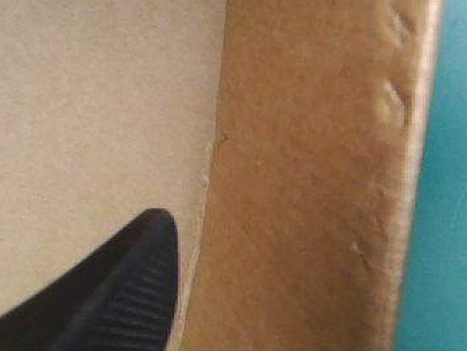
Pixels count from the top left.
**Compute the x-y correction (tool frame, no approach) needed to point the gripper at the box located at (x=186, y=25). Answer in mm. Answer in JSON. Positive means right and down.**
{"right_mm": -44, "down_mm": -22}

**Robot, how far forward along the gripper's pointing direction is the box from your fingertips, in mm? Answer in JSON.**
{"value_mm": 86}

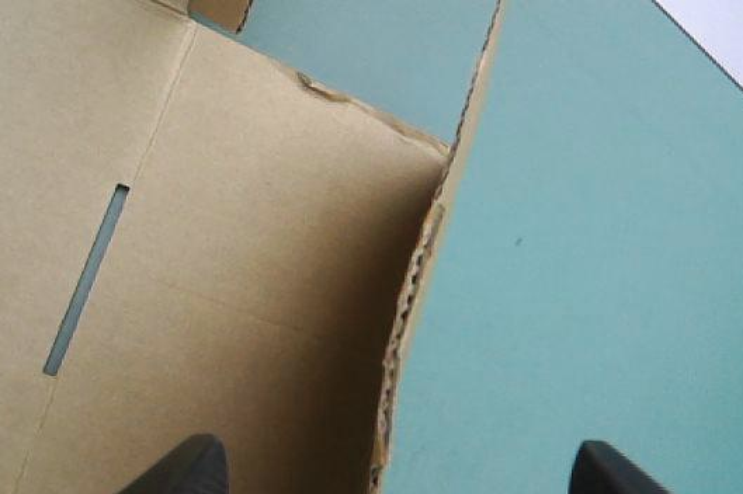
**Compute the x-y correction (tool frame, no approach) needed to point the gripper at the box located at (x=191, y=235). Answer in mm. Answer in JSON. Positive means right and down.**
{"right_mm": -65, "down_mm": -16}

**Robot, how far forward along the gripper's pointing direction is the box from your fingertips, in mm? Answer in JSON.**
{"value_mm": 112}

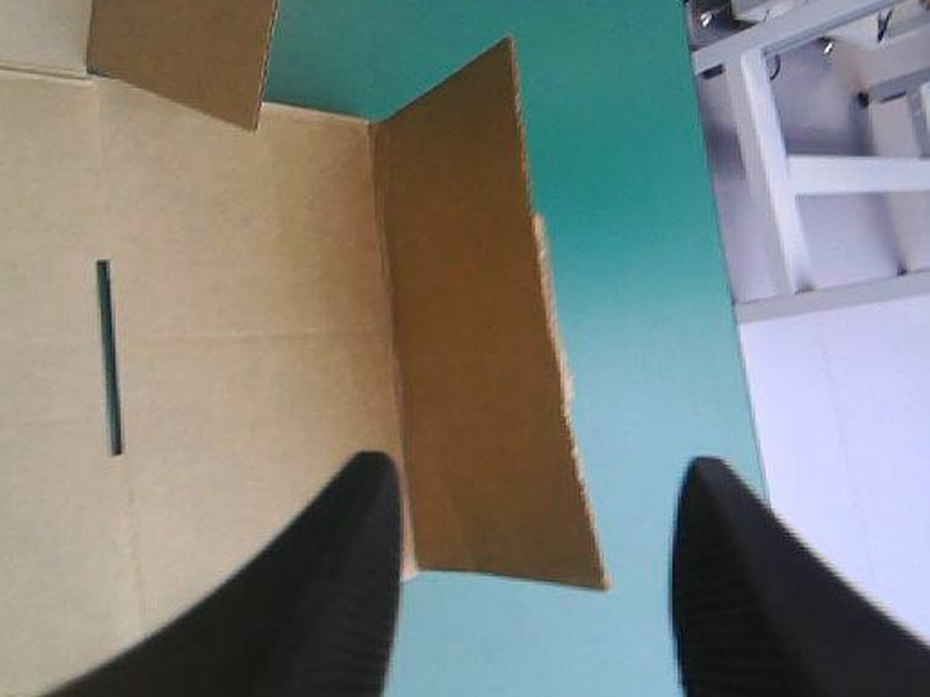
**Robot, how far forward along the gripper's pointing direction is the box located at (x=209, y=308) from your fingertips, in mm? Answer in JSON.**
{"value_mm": 169}

